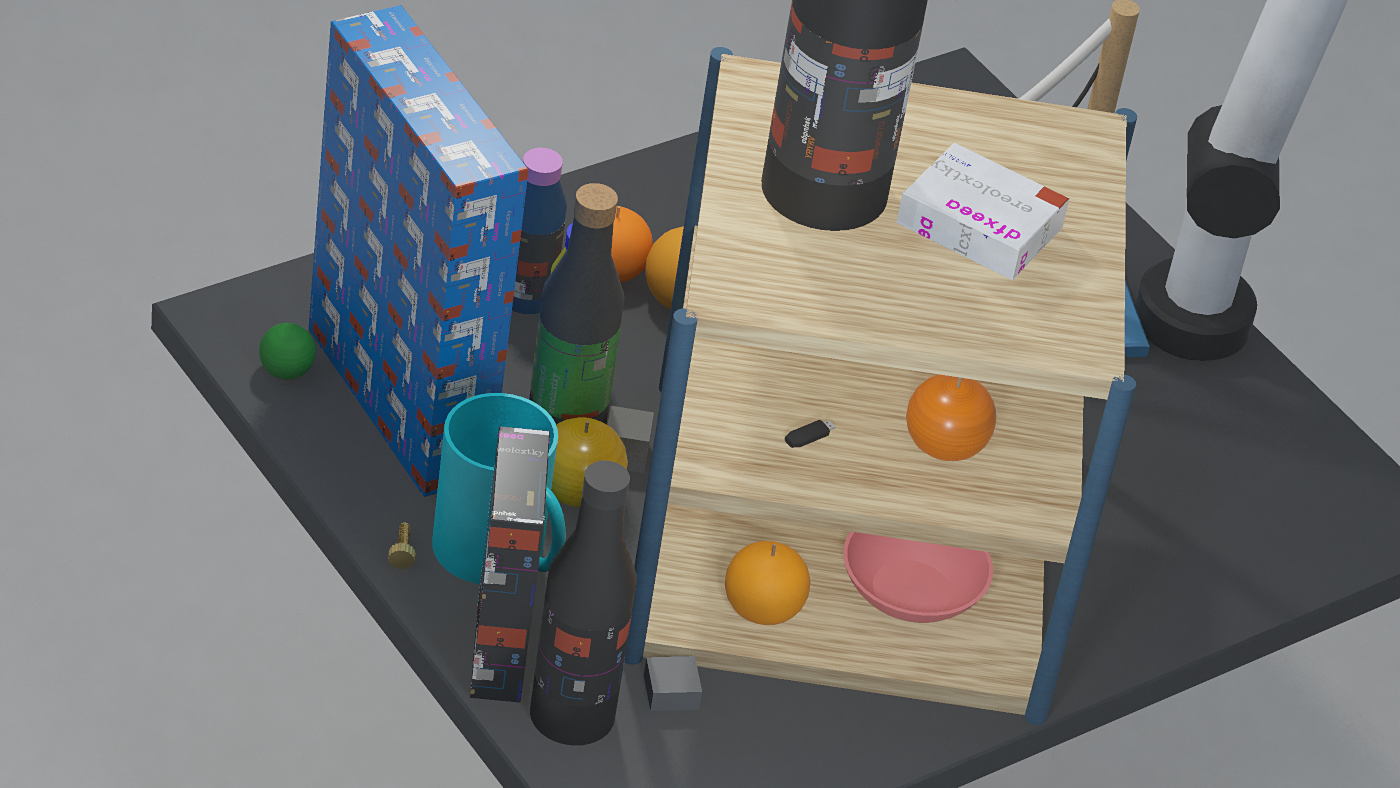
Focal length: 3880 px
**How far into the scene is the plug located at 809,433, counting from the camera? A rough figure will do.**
I'd say 9ft.

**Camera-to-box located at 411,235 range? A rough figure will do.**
Roughly 9ft from the viewpoint.

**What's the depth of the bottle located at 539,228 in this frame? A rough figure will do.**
I'd say 10ft.

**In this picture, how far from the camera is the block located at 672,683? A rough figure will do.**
That's 9ft.

